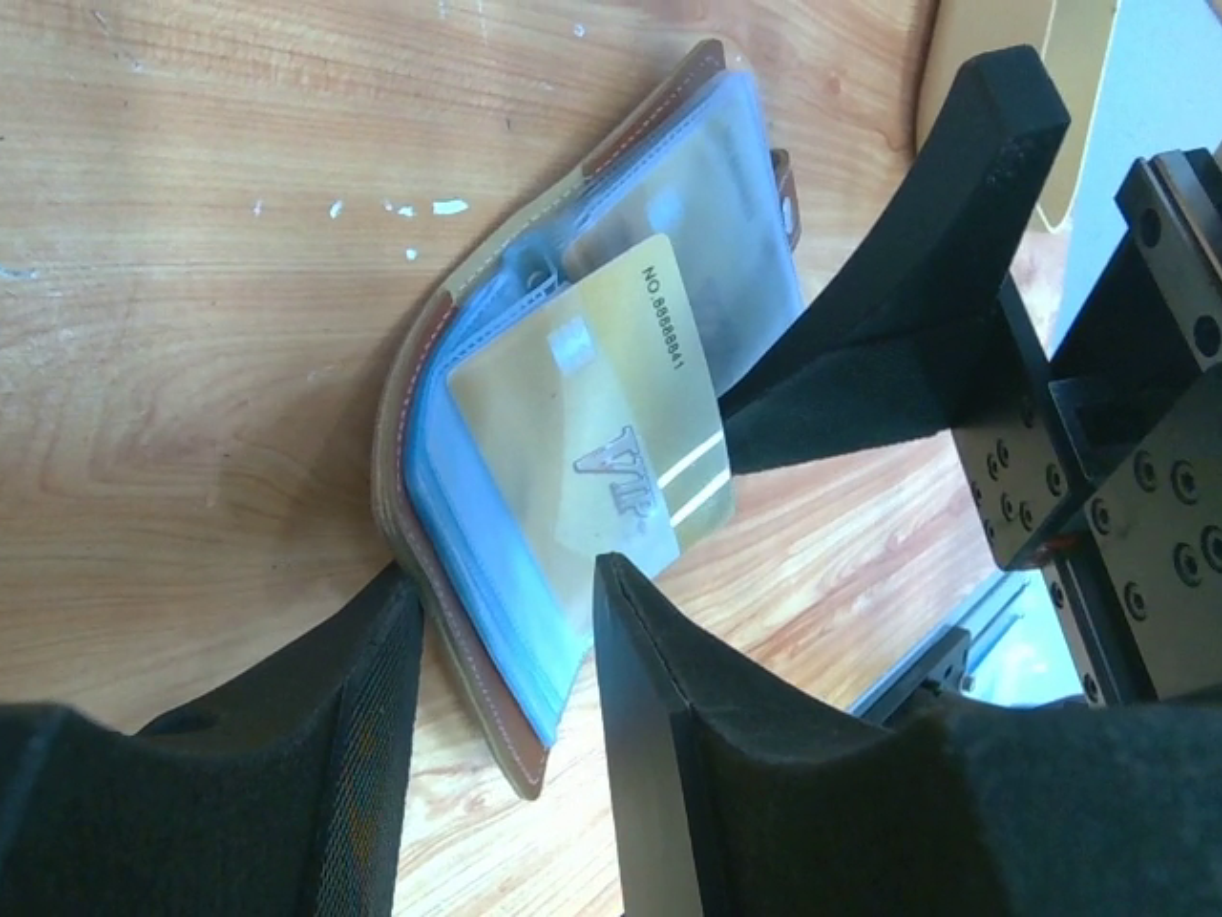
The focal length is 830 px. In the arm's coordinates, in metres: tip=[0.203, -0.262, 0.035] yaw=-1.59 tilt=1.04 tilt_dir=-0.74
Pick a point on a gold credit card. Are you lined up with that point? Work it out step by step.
Gold credit card: pixel (581, 396)
Where the gripper would land if it went straight down: (456, 552)
Error right in the image: about 0.025 m
Error up in the image: about 0.028 m
Image right, in the arm's axes = (cos(yaw), sin(yaw)) = (cos(-1.59), sin(-1.59)) = (-0.019, -1.000)
Image up, in the arm's axes = (-sin(yaw), cos(yaw)) = (1.000, -0.019)
Move = error right * image right + error up * image up = 0.025 * (-0.019, -1.000) + 0.028 * (1.000, -0.019) = (0.028, -0.026) m
New position = tip + move = (0.203, -0.262) + (0.028, -0.026) = (0.231, -0.288) m
Length of the move = sqrt(0.028^2 + (-0.026)^2) = 0.038 m
Lined up (within 0.02 m)? 0.038 >= 0.02, so no
